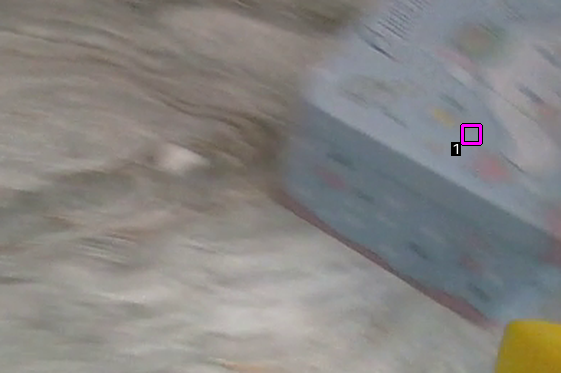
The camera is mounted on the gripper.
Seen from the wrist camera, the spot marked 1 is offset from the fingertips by 10.4cm to the right.
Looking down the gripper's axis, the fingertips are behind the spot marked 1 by 13.6cm.
